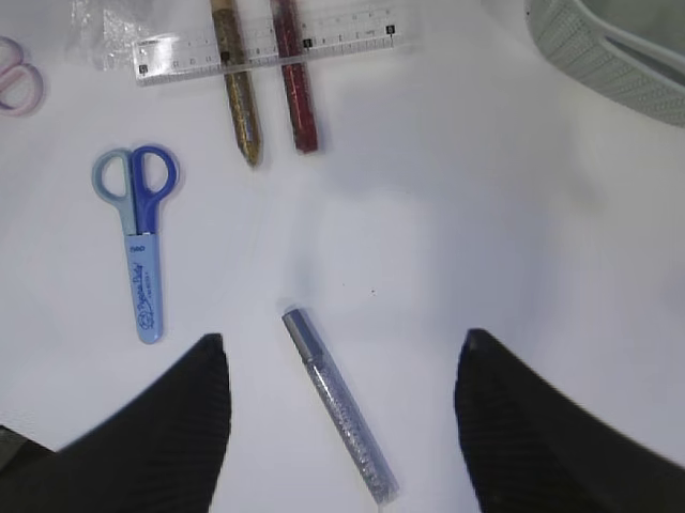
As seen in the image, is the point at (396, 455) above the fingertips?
no

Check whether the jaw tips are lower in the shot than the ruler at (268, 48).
yes

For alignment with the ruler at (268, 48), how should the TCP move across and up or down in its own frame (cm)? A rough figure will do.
left by 4 cm / up by 4 cm

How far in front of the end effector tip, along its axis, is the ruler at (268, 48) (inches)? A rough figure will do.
10 in

